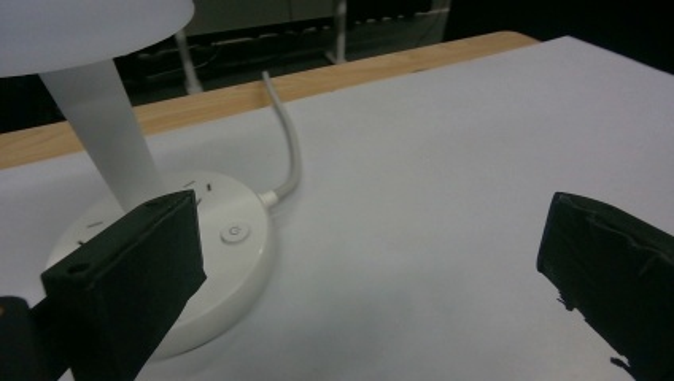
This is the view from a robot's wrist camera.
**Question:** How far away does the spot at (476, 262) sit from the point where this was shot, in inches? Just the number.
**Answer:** 8.7

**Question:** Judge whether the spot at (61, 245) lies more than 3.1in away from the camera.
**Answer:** Yes

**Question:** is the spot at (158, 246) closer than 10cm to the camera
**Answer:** Yes

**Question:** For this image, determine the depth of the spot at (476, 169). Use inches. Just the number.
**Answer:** 11.3

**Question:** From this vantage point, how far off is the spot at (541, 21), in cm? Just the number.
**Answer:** 94.5

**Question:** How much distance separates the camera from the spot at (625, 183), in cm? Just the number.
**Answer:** 27.8

